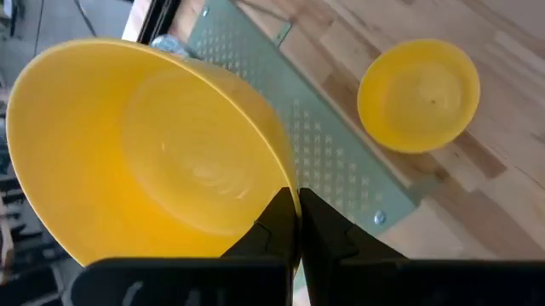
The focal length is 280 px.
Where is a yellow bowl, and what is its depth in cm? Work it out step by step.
Location: (419, 93)
Endpoints: (394, 48), (443, 145)
Apparent size = √((443 − 394)² + (145 − 48)²) = 109 px
Actual size ≈ 12.1 cm
Depth = focal length × actual size ÷ apparent size = 280 × 12.1 ÷ 109 = 31.1 cm
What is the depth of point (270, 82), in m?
0.287
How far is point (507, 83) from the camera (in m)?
0.288
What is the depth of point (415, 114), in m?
0.340
